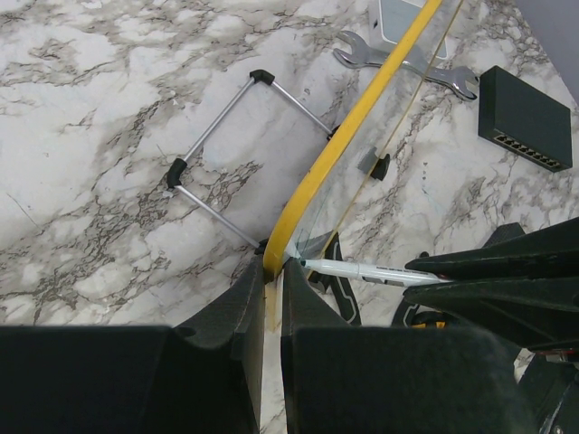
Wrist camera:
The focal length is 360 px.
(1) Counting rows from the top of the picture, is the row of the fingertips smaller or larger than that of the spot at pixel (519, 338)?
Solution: The row number is smaller for the fingertips.
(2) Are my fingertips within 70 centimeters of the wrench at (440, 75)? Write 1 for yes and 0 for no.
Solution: 1
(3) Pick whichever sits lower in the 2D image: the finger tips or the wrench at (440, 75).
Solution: In the 2D image, the finger tips appear lower than the wrench at (440, 75).
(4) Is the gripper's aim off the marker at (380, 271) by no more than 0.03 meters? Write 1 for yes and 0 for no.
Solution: 0
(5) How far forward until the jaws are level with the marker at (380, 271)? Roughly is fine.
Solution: Looks like 2 centimeters.
